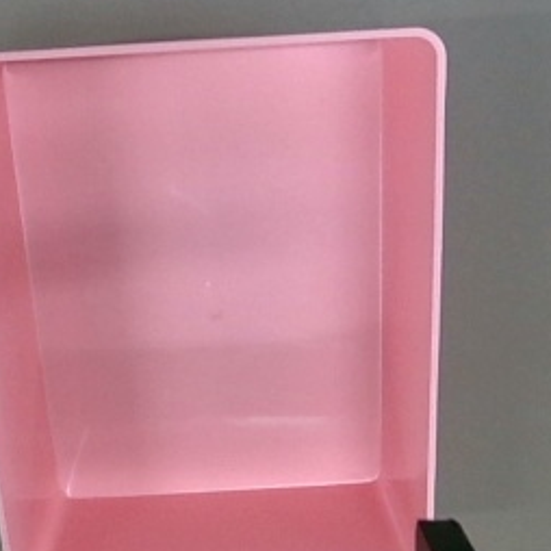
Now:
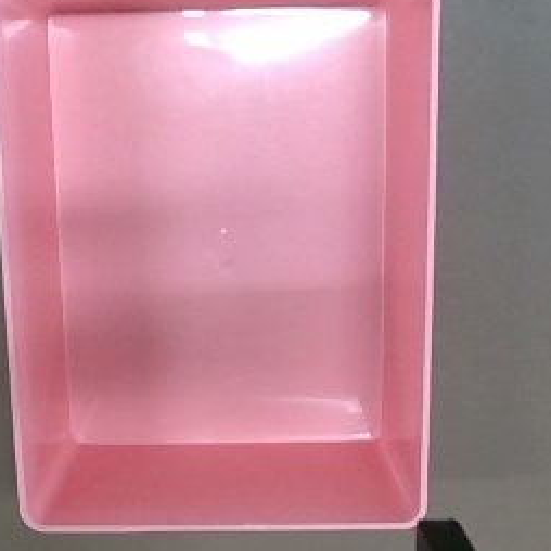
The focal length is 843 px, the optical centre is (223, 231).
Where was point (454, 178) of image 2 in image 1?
[456, 220]
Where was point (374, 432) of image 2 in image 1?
[373, 474]
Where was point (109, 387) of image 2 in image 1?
[97, 443]
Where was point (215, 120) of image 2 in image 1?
[195, 169]
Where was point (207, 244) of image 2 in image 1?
[192, 298]
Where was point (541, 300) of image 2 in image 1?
[546, 339]
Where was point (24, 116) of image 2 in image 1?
out of view
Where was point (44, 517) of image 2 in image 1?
out of view
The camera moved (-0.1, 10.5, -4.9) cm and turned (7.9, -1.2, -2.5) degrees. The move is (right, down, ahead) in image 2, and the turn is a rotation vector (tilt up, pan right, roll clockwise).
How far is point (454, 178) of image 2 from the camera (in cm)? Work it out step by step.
In image 1: (456, 220)
Lens distortion: small
With the camera's turn undone = (456, 220) rotated by (-7.9, 1.2, 2.5) degrees = (475, 348)
Parallax in y = 348 - 178 = 170 px
Pixels from centre = 348 - 231 = 117 px
Depth = (focal length * move down - pixels from centre * move ahead) / parallax = (843 * 10.5 - 117 * (-4.9)) / 170 = (8851.5 - (-573.3)) / 170 = 9424.8 / 170 = 55.4 cm
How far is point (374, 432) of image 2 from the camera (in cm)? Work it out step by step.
In image 1: (373, 474)
Lens distortion: small
With the camera's turn undone = (373, 474) rotated by (-7.9, 1.2, 2.5) degrees = (386, 614)
Parallax in y = 614 - 432 = 182 px
Pixels from centre = 614 - 231 = 383 px
Depth = (focal length * move down - pixels from centre * move ahead) / parallax = (843 * 10.5 - 383 * (-4.9)) / 182 = (8851.5 - (-1876.7)) / 182 = 10728.2 / 182 = 58.9 cm
